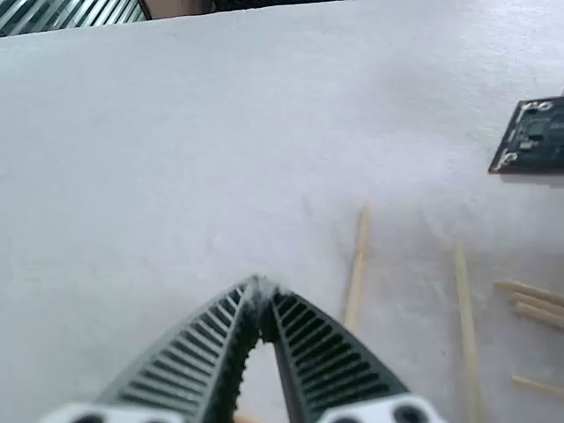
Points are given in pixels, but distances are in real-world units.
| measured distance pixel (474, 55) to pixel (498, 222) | 13 cm |
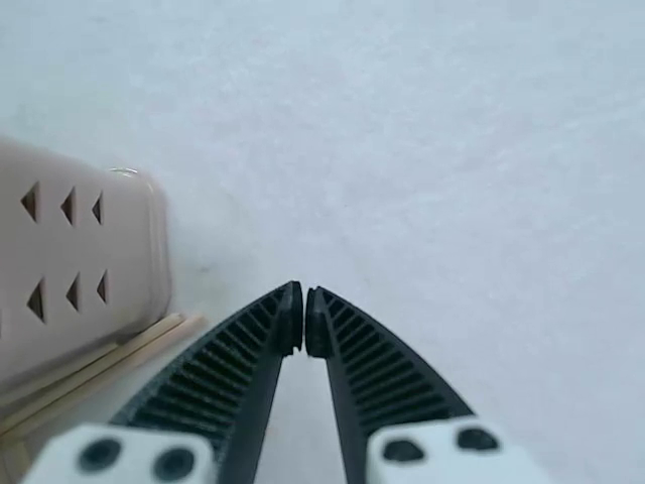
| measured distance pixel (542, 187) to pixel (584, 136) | 3 cm |
